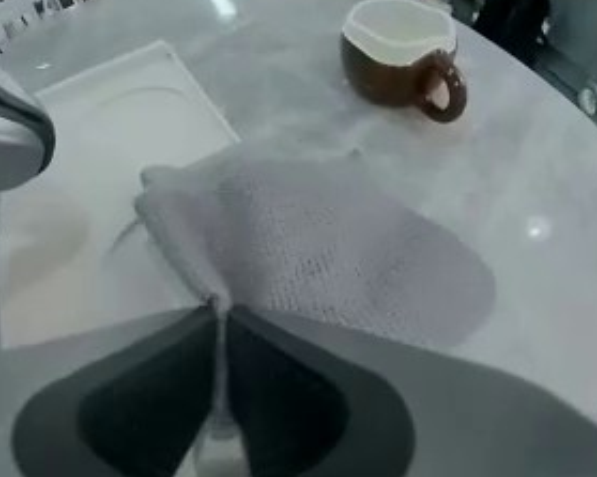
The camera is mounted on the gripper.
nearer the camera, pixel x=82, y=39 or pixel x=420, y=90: Pixel x=420, y=90.
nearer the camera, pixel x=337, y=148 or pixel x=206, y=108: Pixel x=206, y=108.
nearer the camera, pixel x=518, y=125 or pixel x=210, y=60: Pixel x=518, y=125.
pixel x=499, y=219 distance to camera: 22.5cm.
